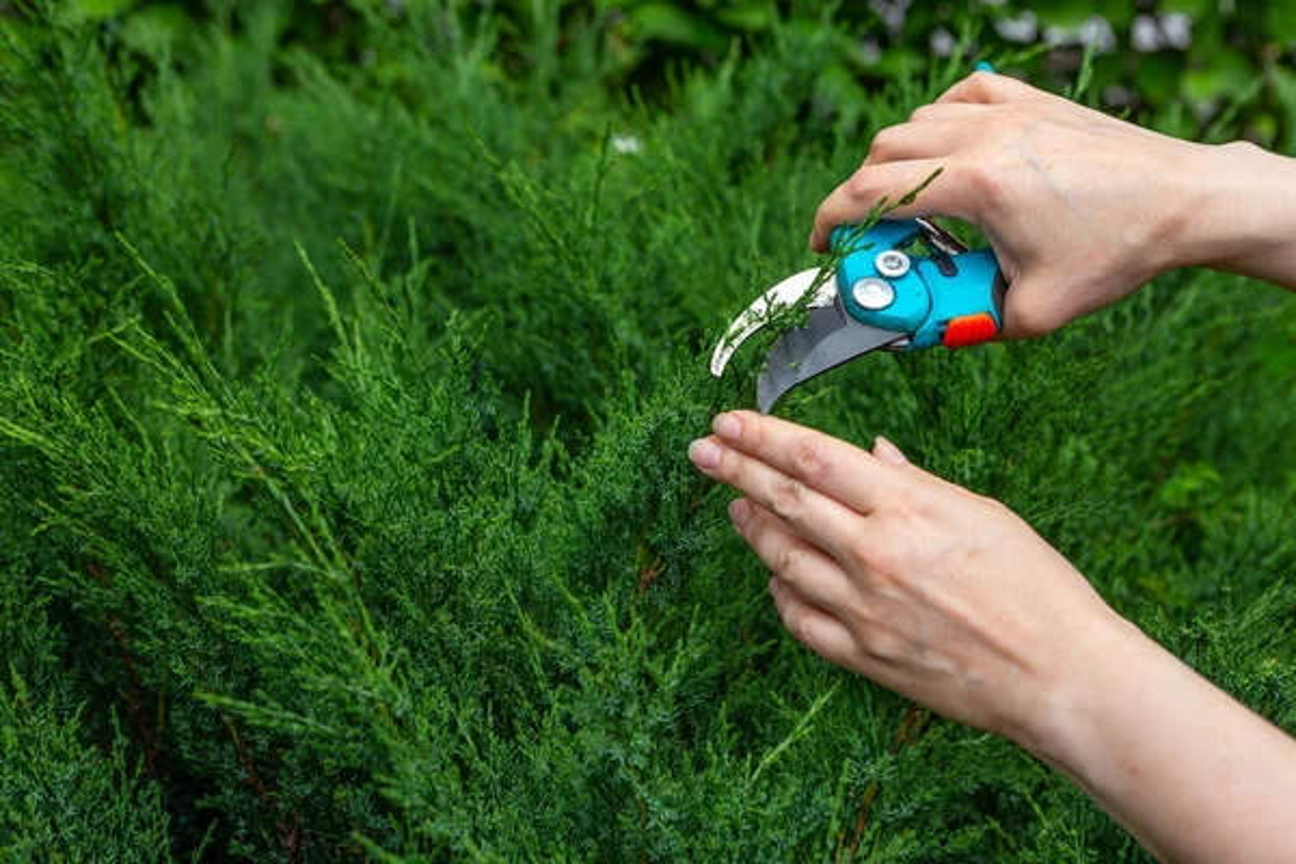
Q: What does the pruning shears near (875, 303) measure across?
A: I'd say 5.1 centimetres.
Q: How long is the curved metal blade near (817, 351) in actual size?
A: It measures roughly 6.1 centimetres.
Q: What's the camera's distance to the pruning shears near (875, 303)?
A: 70.3 centimetres.
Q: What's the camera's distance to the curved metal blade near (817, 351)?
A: About 70.5 centimetres.
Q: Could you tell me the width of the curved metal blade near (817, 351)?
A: Best guess: 1.9 centimetres.
